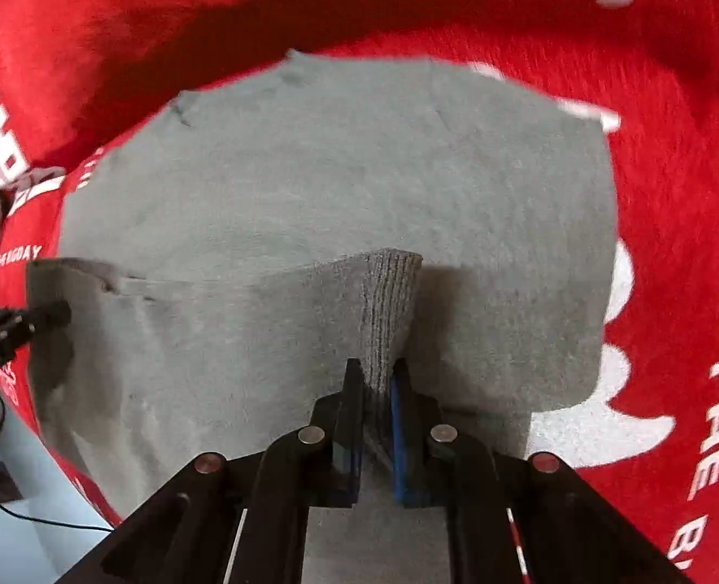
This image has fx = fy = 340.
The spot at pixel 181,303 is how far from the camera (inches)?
Estimated at 5.9 in.
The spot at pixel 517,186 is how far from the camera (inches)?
Estimated at 4.9 in.
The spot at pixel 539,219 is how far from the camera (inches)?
Estimated at 4.8 in.
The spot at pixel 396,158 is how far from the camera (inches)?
Estimated at 5.6 in.
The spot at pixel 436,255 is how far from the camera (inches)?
Estimated at 4.9 in.
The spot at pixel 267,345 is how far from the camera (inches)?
Estimated at 5.2 in.
